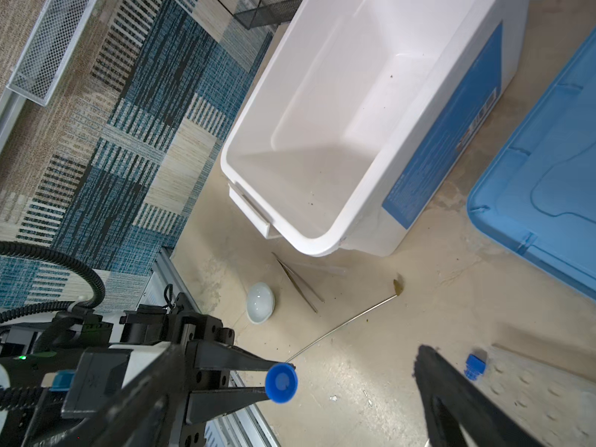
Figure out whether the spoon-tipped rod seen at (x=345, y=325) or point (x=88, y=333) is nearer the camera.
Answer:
The nearer one is point (x=88, y=333).
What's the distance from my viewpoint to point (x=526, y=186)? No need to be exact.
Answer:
Roughly 26 cm.
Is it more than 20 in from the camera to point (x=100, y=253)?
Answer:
Yes.
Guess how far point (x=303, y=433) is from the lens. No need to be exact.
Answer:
35 cm or so.
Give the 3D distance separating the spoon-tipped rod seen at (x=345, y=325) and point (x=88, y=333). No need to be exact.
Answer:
Somewhere around 30 cm.
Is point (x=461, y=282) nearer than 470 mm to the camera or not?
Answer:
Yes.
